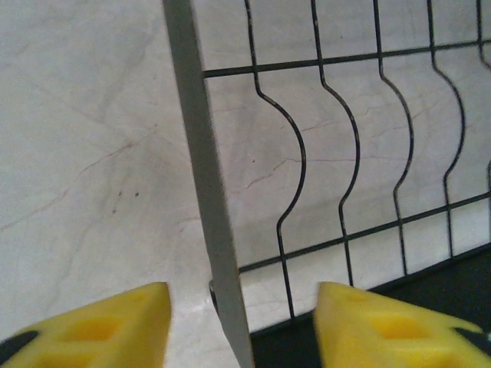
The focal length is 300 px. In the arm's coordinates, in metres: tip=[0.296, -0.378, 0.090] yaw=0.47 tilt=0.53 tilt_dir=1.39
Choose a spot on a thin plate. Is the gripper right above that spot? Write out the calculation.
Thin plate: at (201, 176)
Spot straight below the gripper: (199, 247)
Error right in the picture ≈ -0.002 m
Error up in the picture ≈ 0.037 m
Picture right, in the arm's axes = (cos(yaw), sin(yaw)) = (cos(0.47), sin(0.47)) = (0.892, 0.453)
Picture up, in the arm's axes = (-sin(yaw), cos(yaw)) = (-0.453, 0.892)
Move = error right · picture right + error up · picture up = -0.002 · (0.892, 0.453) + 0.037 · (-0.453, 0.892) = (-0.019, 0.032) m
Target = tip + move = (0.296, -0.378) + (-0.019, 0.032) = (0.277, -0.346) m
Length of the move = √((-0.019)² + 0.032²) = 0.037 m
Lined up (within 0.02 m)? 0.037 ≥ 0.02, so no
